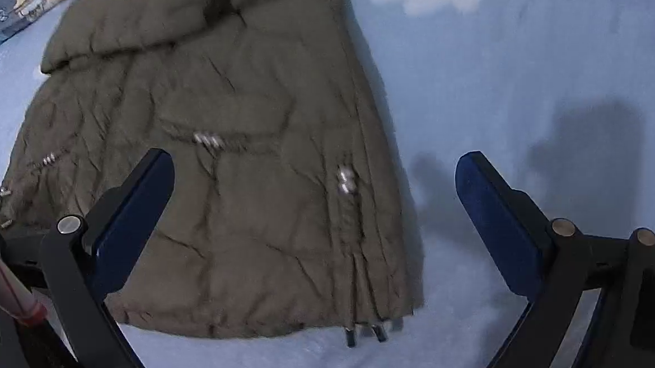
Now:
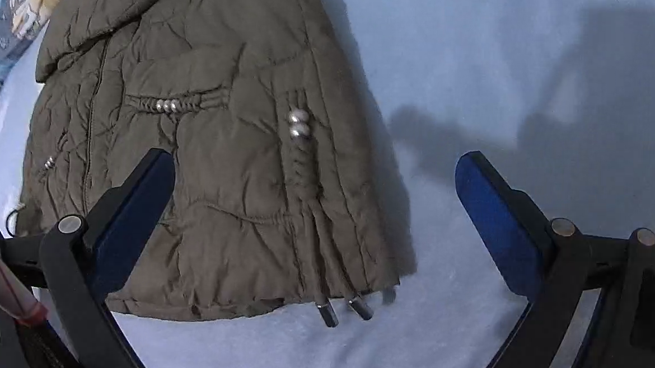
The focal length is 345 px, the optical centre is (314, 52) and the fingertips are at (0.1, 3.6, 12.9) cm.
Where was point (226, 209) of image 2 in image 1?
[271, 244]
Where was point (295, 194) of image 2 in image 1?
[340, 237]
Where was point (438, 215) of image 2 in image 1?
[445, 264]
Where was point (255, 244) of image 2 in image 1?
[298, 275]
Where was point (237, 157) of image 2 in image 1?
[287, 201]
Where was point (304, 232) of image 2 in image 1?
[345, 268]
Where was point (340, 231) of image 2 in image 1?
[375, 270]
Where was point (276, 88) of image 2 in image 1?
[325, 147]
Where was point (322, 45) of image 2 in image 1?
[369, 119]
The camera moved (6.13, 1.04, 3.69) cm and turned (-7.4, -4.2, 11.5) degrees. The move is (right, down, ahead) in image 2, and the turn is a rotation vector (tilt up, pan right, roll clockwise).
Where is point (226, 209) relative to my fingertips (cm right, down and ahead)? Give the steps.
Same point in image 1: (271, 244)
Lens distortion: too large to triangulate
Depth ≈ 17.9 cm
Right of the camera ≈ -5.1 cm
Down from the camera ≈ 9.1 cm
From the fingertips = (right, down, depth) - fingertips = (-5.1, 9.1, 17.9) - (0.1, 3.6, 12.9) = (-5.2, 5.5, 5.0) cm
Would the fingertips close on that exact spot? no
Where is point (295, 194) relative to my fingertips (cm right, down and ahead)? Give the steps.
Same point in image 1: (340, 237)
Lens distortion: too large to triangulate
Depth ≈ 16.8 cm
Right of the camera ≈ -1.0 cm
Down from the camera ≈ 7.4 cm
From the fingertips = (right, down, depth) - fingertips = (-1.0, 7.4, 16.8) - (0.1, 3.6, 12.9) = (-1.1, 3.8, 3.9) cm
Would the fingertips close on that exact spot? no
